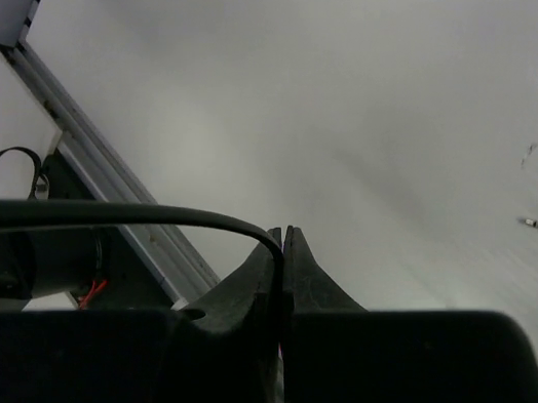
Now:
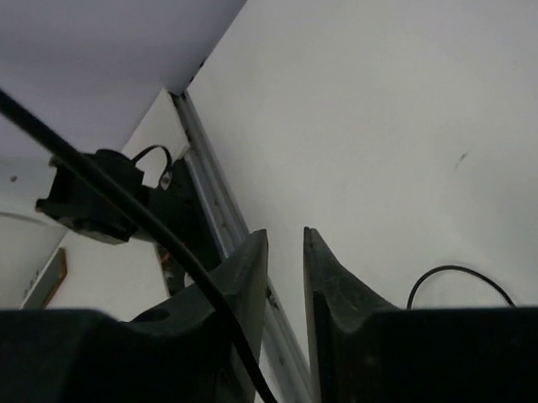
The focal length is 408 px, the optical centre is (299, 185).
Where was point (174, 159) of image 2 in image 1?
[43, 157]
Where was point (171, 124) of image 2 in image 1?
[18, 98]
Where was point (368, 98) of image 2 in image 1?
[351, 55]
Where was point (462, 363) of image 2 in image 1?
on the gripper
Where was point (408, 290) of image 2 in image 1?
hidden
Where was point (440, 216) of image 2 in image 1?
[510, 236]
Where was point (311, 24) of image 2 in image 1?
out of view
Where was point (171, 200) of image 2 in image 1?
[66, 230]
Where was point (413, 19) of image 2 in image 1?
out of view
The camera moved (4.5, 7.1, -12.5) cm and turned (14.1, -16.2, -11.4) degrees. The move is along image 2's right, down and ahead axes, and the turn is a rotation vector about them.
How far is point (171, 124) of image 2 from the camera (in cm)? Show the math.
Same point in image 1: (18, 98)
Lens distortion: small
Without the rotation = (18, 98) rotated by (-14.1, 16.2, 11.4) degrees = (178, 169)
Disparity in y = 169 - 124 = 45 px
Pixels from centre = 169 - 185 = -16 px
Depth = (focal length · move down - pixels from centre · move ahead) / disparity = (408 · 7.1 - (-16) · (-12.5)) / 45 = (2896.8 - 200) / 45 = 2696.8 / 45 = 59.9 cm
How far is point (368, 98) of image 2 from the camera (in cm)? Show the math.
Same point in image 1: (351, 55)
Lens distortion: small
Without the rotation = (351, 55) rotated by (-14.1, 16.2, 11.4) degrees = (487, 178)
Disparity in x = 487 - 368 = 119 px
Pixels from centre = 487 - 299 = 188 px
Depth = (focal length · move right - pixels from centre · move ahead) / disparity = (408 · 4.5 - 188 · (-12.5)) / 119 = (1836 - (-2350)) / 119 = 4186 / 119 = 35.2 cm
